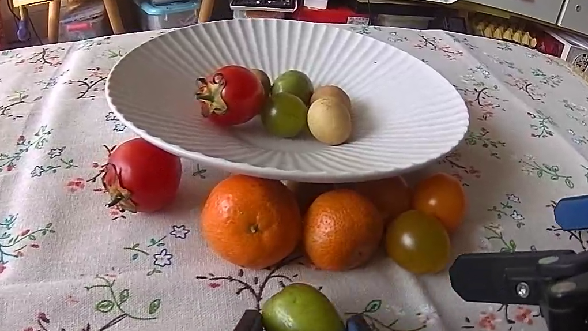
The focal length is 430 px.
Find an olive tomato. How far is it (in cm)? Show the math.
Position in the image: (417, 241)
Edges: (384, 242), (450, 242)
Apparent span = 450 - 384 = 66 px
Actual span ≈ 3.1 cm
Distance from the camera = focal length × actual span / apparent span = 430 × 3.1 / 66 = 20.2 cm
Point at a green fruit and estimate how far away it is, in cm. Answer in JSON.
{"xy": [305, 324], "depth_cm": 14.3}
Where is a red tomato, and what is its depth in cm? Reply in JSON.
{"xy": [229, 94], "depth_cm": 22.1}
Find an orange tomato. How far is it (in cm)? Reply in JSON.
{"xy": [440, 202], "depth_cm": 20.3}
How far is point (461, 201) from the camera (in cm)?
20.4
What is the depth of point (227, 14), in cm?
114.3
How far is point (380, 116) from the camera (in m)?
0.261
